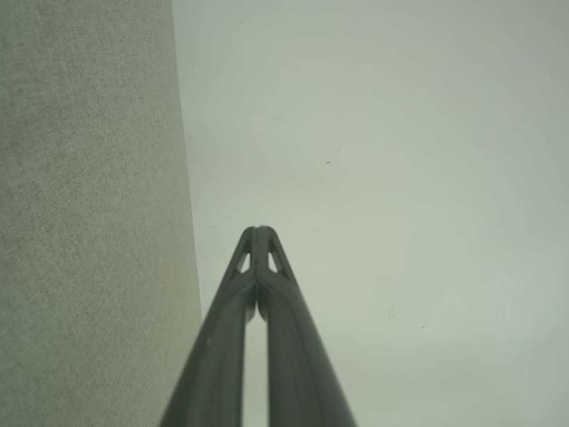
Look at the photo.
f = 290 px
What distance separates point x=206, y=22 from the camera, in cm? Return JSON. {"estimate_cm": 44.4}
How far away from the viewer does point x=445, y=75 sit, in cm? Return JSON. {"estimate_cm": 50.1}
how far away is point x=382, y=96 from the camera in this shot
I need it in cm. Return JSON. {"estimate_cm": 51.8}
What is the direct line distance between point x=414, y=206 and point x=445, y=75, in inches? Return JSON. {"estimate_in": 10.1}
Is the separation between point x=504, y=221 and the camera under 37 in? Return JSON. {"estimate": true}
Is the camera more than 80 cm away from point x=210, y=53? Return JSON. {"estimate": false}
